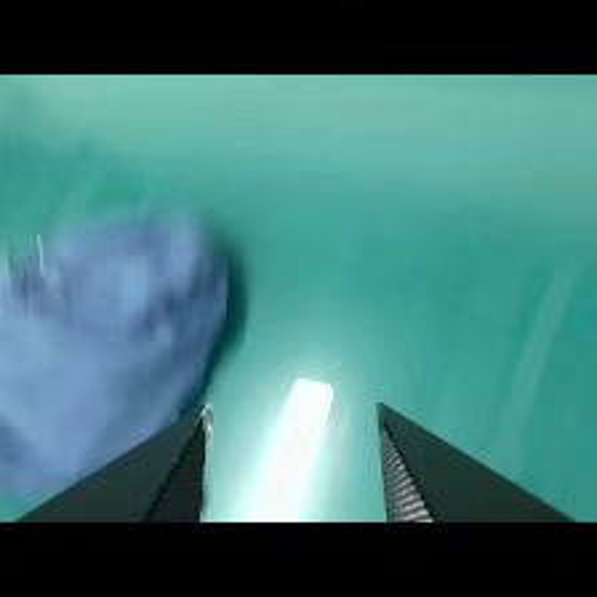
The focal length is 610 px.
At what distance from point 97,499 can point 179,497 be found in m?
0.03

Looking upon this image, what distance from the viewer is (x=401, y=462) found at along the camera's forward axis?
0.14 m

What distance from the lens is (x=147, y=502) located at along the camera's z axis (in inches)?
4.61

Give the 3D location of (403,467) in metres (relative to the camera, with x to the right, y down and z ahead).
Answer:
(0.032, 0.031, 0.137)

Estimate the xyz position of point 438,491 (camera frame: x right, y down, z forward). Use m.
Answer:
(0.034, 0.031, 0.117)

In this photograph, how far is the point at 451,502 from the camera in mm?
111

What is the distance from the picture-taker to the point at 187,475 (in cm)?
14.4

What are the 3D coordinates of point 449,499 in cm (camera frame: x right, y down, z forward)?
(3.5, 3.1, 11.2)

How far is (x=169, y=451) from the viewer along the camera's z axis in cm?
13.5

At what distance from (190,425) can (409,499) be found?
5.5cm

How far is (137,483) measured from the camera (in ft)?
0.39

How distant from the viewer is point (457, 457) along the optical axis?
129 millimetres

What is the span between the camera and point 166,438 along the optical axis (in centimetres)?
14.3

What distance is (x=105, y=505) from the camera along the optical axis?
110 mm
